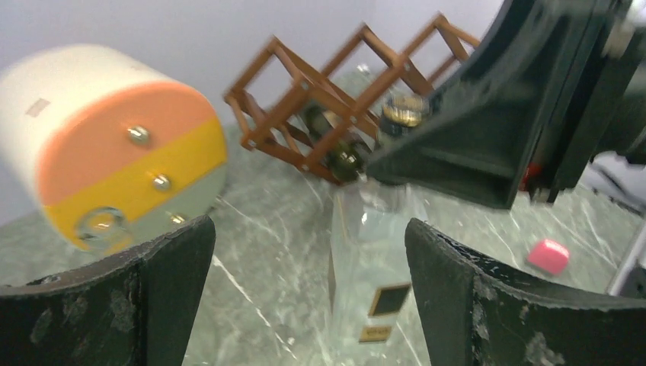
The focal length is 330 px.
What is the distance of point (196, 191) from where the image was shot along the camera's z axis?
48.3 centimetres

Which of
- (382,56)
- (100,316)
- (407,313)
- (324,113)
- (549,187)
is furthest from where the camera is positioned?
(324,113)

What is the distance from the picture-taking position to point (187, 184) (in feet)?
1.52

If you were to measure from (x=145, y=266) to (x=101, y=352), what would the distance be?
0.077 feet

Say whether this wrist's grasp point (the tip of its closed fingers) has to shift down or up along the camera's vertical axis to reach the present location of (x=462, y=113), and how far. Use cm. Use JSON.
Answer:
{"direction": "up", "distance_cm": 5.1}

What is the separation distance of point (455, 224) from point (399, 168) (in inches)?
16.20

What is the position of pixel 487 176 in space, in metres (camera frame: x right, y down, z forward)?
(0.089, -0.005, 0.176)

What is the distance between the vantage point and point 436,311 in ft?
0.35

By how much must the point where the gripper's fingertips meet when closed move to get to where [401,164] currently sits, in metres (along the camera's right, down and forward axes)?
(0.051, -0.029, 0.040)

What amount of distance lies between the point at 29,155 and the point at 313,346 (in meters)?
0.38

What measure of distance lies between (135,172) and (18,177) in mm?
123

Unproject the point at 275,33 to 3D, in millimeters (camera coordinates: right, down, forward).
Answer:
(-98, -317, 688)

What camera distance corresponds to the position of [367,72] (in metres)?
0.91

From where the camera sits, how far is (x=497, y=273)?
0.09 m

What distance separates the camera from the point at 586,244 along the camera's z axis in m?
0.53

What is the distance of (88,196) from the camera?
0.36m

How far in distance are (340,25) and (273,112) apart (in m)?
0.49

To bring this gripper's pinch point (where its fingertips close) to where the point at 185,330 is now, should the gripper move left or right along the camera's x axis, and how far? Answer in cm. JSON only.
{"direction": "left", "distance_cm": 4.4}

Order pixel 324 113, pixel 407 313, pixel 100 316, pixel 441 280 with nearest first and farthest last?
pixel 100 316, pixel 441 280, pixel 407 313, pixel 324 113

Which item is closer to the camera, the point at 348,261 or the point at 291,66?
the point at 348,261

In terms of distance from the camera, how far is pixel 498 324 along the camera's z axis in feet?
0.23

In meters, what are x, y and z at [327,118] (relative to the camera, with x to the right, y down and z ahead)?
(0.009, -0.112, 0.554)

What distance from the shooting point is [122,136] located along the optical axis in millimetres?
360

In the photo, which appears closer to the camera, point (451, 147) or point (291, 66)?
point (451, 147)

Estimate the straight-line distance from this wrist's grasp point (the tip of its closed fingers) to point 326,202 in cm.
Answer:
43.1

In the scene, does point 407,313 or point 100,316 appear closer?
point 100,316

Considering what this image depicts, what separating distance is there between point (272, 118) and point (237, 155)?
0.25 meters
